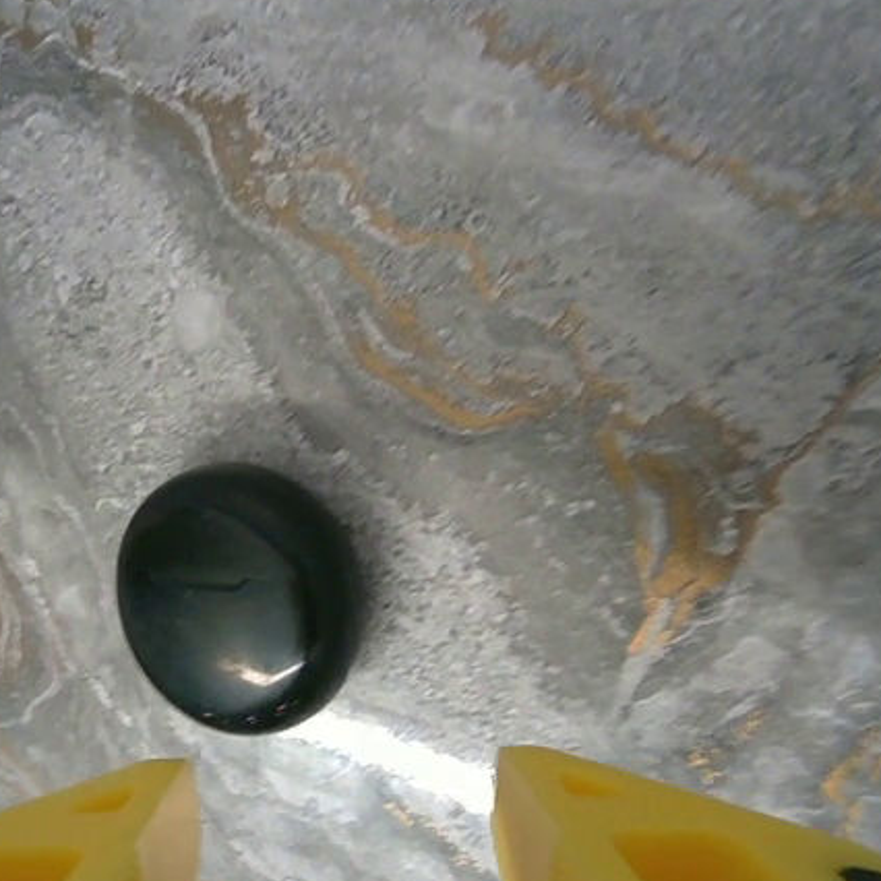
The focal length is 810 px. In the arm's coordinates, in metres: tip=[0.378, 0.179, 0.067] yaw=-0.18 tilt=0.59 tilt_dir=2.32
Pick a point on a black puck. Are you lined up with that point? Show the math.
Black puck: at (238, 575)
Going straight down, the gripper lands at: (484, 658)
Error right in the picture ≈ -0.035 m
Error up in the picture ≈ 0.016 m
Picture right, in the arm's axes = (cos(yaw), sin(yaw)) = (cos(-0.18), sin(-0.18)) = (0.984, -0.179)
Picture up, in the arm's axes = (-sin(yaw), cos(yaw)) = (0.179, 0.984)
Move = error right · picture right + error up · picture up = -0.035 · (0.984, -0.179) + 0.016 · (0.179, 0.984) = (-0.032, 0.022) m
New position = tip + move = (0.378, 0.179) + (-0.032, 0.022) = (0.346, 0.201) m
Length of the move = √((-0.032)² + 0.022²) = 0.039 m
Lined up (within 0.02 m)? 0.039 ≥ 0.02, so no
